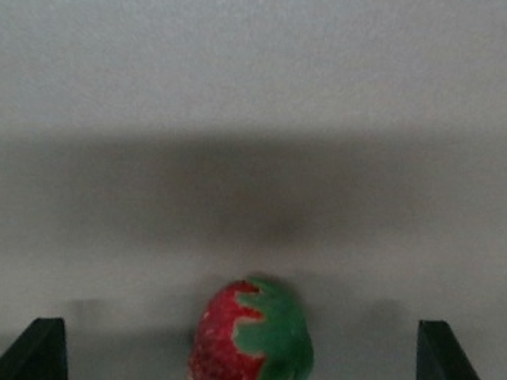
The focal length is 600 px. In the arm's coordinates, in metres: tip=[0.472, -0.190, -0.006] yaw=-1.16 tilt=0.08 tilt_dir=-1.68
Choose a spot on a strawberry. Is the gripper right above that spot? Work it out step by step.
Strawberry: at (253, 348)
Spot straight below the gripper: (243, 333)
Offset right in the picture ≈ 0.002 m
Offset up in the picture ≈ 0.007 m, after correcting for the viewing angle (in raw pixels, the point is below the landing spot)
Picture right, in the arm's axes = (cos(yaw), sin(yaw)) = (cos(-1.16), sin(-1.16)) = (0.399, -0.917)
Picture up, in the arm's axes = (-sin(yaw), cos(yaw)) = (0.917, 0.399)
Move = offset right × picture right + offset up × picture up = 0.002 × (0.399, -0.917) + 0.007 × (0.917, 0.399) = (0.007, 0.001) m
Target = tip + move = (0.472, -0.190) + (0.007, 0.001) = (0.479, -0.189) m
Length of the move = √(0.007² + 0.001²) = 0.007 m
Lined up (within 0.02 m)? 0.007 < 0.02, so yes
